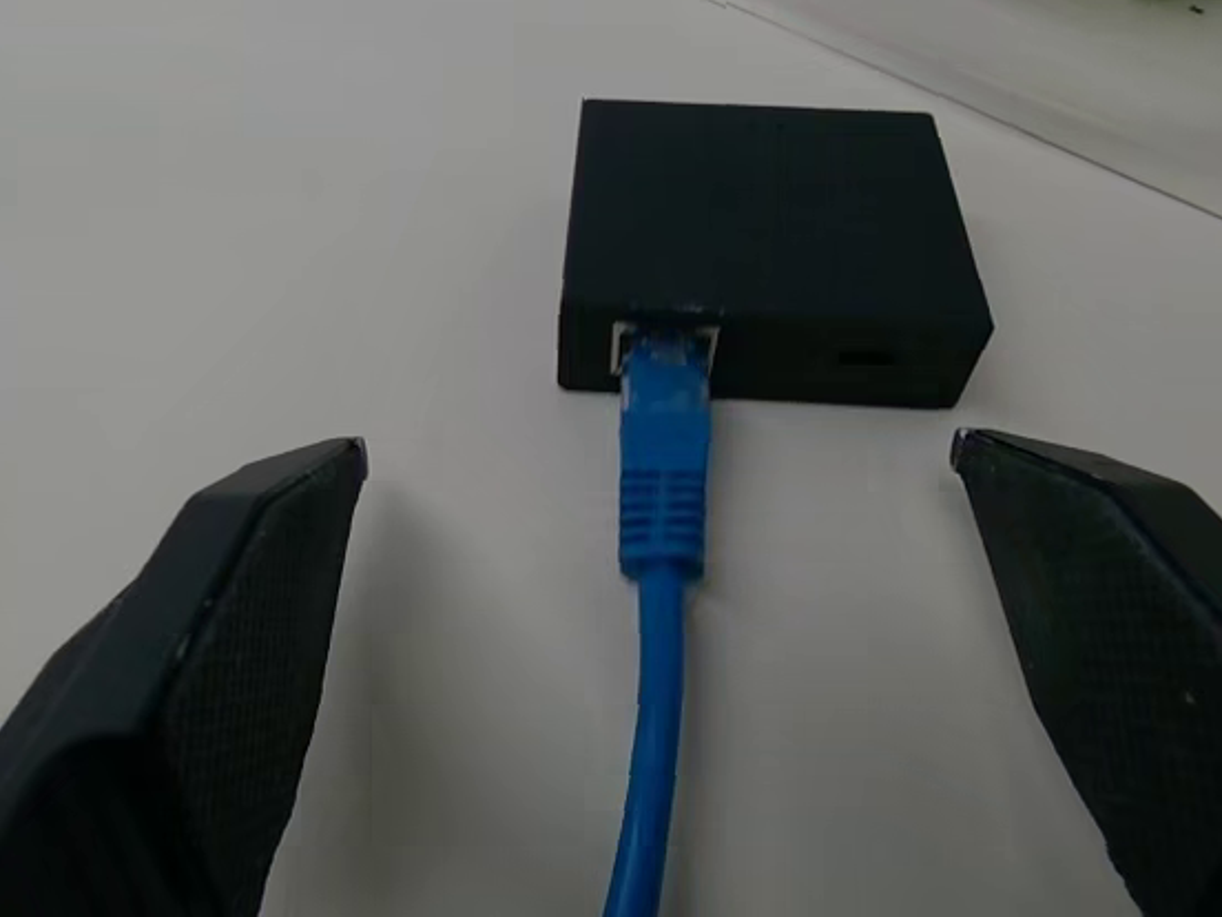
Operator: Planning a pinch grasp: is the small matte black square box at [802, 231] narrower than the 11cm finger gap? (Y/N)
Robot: Y.
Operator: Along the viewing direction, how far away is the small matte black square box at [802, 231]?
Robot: ~11.9cm.
